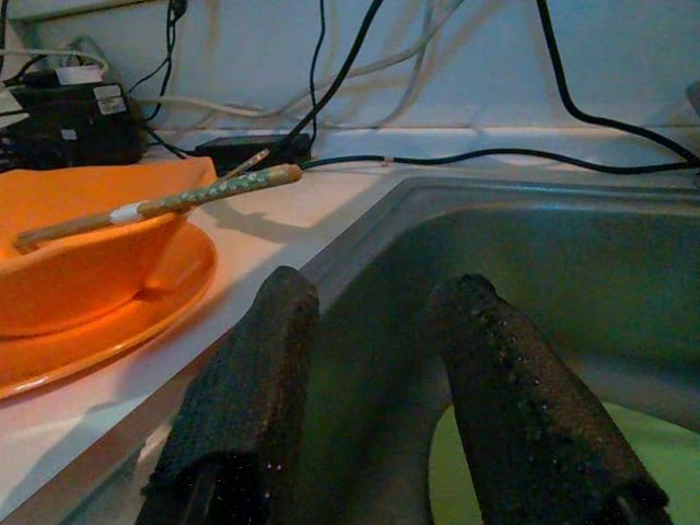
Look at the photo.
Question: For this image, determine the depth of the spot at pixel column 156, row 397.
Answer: 7.2 in.

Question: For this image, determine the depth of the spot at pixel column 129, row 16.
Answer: 22.6 in.

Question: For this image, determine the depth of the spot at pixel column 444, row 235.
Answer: 14.0 in.

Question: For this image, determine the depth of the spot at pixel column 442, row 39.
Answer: 16.3 in.

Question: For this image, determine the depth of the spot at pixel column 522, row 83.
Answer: 16.1 in.

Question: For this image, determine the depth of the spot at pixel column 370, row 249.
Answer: 12.1 in.

